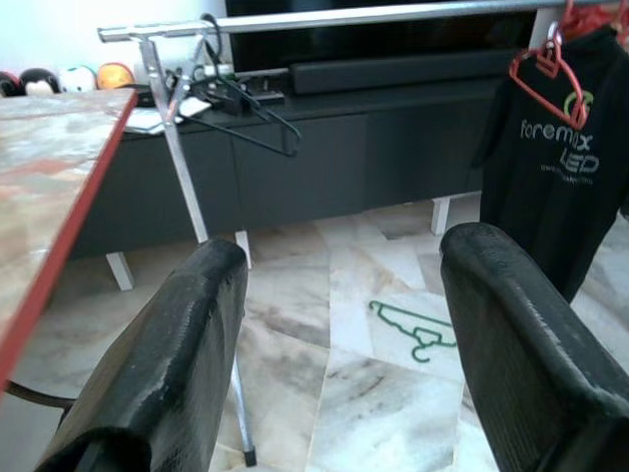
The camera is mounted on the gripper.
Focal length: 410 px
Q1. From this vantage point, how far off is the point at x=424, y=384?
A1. 101.0 cm

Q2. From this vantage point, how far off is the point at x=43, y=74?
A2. 113.3 cm

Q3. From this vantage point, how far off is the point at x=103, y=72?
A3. 112.9 cm

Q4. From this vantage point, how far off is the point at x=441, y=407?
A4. 96.0 cm

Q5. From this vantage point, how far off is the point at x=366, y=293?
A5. 127.5 cm

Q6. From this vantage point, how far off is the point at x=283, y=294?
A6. 128.3 cm

